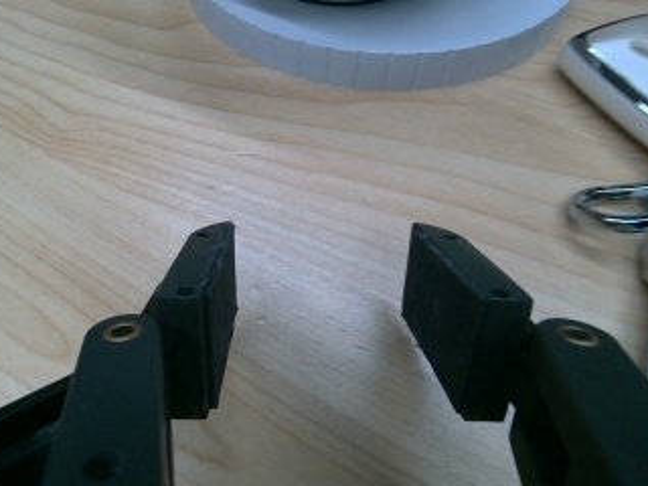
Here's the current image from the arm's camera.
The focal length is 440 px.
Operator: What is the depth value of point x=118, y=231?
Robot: around 12.5 centimetres
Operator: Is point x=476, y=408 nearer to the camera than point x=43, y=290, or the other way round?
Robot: point x=476, y=408
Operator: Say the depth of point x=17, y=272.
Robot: around 11.6 centimetres
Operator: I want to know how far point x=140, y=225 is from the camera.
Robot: around 12.6 centimetres
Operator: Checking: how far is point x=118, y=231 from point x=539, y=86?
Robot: around 15.3 centimetres
